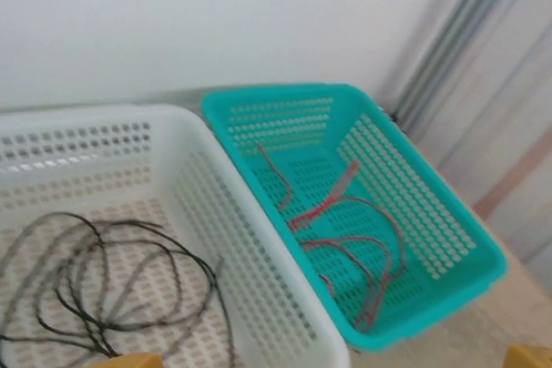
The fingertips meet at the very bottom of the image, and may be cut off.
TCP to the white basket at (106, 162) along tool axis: 36 cm
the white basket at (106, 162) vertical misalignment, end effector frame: 8 cm down
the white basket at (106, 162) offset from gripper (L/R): 24 cm left
